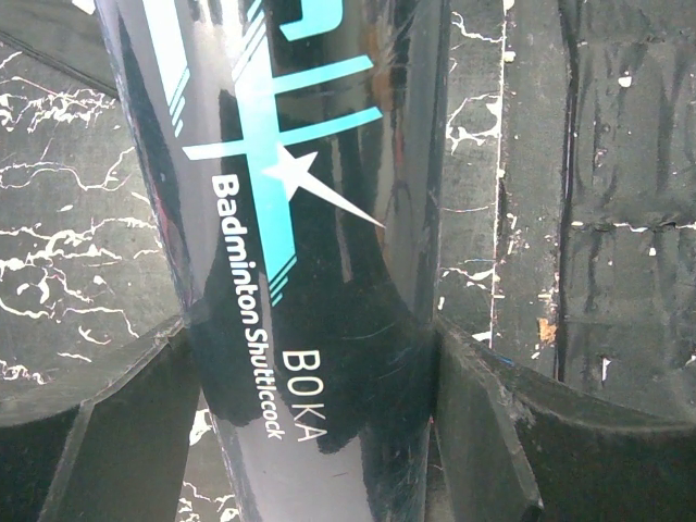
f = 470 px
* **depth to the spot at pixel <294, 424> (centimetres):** 10.5
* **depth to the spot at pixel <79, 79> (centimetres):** 33.0
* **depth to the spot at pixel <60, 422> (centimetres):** 6.5
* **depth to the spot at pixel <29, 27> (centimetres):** 34.0
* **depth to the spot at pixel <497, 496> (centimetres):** 8.9
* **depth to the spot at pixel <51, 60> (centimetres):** 33.6
